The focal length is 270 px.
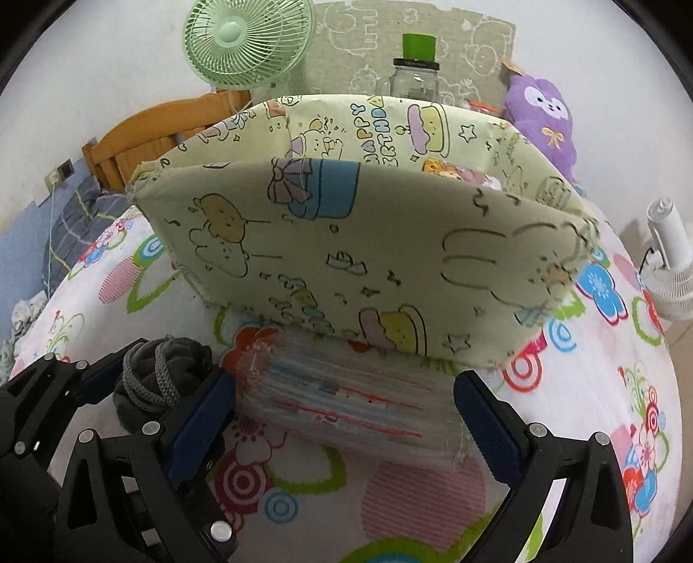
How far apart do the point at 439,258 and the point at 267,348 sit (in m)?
0.105

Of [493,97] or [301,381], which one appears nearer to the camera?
[301,381]

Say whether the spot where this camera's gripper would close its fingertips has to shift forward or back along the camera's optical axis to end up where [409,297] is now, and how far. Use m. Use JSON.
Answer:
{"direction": "back", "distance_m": 0.029}

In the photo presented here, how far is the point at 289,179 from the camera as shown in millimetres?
72

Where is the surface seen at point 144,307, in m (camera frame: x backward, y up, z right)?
(-0.167, -0.008, -0.157)

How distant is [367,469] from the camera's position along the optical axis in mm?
102

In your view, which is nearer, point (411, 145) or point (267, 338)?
point (267, 338)

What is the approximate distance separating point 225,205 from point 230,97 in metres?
0.591

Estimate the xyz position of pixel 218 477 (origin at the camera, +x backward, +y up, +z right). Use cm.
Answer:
(-9.7, -8.7, -6.1)

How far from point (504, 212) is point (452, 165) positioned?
100mm

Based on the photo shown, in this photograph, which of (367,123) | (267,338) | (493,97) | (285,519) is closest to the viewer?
(285,519)

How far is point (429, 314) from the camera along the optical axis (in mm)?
104

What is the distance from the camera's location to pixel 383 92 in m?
0.421

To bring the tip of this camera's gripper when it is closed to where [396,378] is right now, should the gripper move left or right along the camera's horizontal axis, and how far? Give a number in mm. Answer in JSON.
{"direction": "right", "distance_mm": 25}

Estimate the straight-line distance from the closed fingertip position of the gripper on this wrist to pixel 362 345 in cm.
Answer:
1.9

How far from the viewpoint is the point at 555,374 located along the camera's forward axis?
0.397ft

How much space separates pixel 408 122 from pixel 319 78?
428 millimetres

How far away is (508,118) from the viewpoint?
1.081 ft

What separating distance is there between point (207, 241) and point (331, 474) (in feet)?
0.383

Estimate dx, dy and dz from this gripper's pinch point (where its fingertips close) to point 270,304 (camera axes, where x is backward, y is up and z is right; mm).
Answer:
(-2, 33, -38)

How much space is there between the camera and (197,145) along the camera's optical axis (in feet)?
0.395

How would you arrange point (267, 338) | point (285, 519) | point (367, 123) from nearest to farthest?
1. point (285, 519)
2. point (267, 338)
3. point (367, 123)

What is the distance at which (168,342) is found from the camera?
0.107 metres

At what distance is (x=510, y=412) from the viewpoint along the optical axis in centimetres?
7.1

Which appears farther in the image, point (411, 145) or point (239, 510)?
point (411, 145)

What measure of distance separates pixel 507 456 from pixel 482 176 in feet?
0.489

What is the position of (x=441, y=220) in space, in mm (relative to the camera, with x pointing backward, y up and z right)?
(-69, 22, 27)
